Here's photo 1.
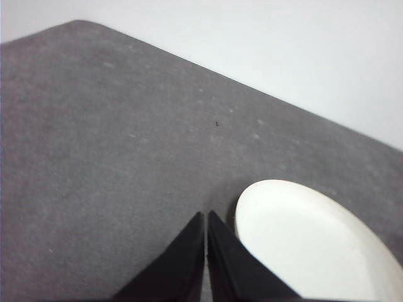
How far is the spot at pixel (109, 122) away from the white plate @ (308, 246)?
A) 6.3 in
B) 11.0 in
B) 11.0 in
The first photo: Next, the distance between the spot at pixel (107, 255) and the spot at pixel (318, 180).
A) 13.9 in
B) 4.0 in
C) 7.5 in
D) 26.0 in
A) 13.9 in
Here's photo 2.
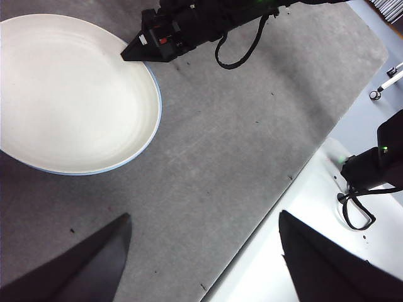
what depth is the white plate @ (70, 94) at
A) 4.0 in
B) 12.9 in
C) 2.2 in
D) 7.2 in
B) 12.9 in
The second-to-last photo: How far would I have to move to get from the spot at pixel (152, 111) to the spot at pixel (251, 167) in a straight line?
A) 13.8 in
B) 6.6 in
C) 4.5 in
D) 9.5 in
B) 6.6 in
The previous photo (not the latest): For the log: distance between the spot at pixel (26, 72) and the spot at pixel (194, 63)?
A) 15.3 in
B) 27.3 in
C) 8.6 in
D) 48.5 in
A) 15.3 in
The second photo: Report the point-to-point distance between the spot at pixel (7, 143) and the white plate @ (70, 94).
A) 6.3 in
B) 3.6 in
B) 3.6 in
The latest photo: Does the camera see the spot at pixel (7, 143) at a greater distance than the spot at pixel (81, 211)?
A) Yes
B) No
B) No
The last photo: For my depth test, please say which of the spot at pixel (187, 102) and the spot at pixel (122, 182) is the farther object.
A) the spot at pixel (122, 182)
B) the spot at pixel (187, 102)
B) the spot at pixel (187, 102)
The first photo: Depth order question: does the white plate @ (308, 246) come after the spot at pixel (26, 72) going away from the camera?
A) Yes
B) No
B) No
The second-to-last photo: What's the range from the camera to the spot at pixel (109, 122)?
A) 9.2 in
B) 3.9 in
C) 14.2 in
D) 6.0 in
C) 14.2 in
